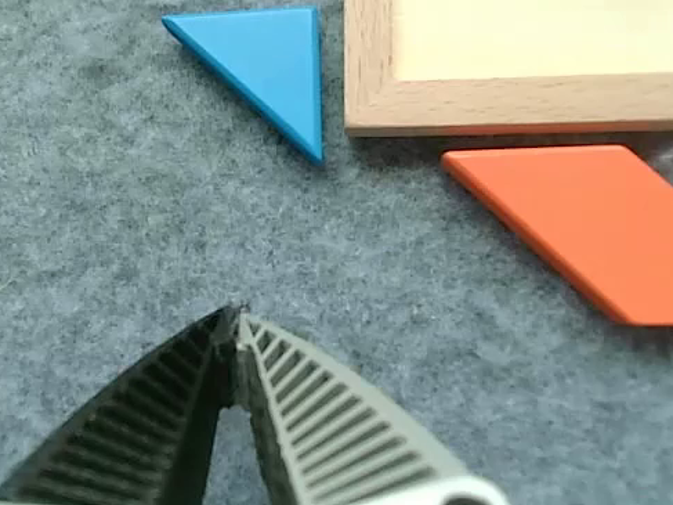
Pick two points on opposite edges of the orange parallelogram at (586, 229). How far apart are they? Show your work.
Real span ≈ 2.6 cm
Endpoints: (554, 269), (643, 161)
Span in pixels = √((643 − 554)² + (269 − 161)²) = 140 px
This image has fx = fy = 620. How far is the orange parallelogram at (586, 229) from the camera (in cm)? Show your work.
Distance from the camera = focal length × real span ÷ span in pixels = 620 × 2.6 ÷ 140 = 11.5 cm
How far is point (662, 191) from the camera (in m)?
0.12
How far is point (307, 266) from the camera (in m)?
0.14
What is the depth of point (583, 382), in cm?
12.6
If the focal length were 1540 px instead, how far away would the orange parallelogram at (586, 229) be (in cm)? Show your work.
Distance from the camera = focal length × real span ÷ span in pixels = 1540 × 2.6 ÷ 140 = 28.6 cm
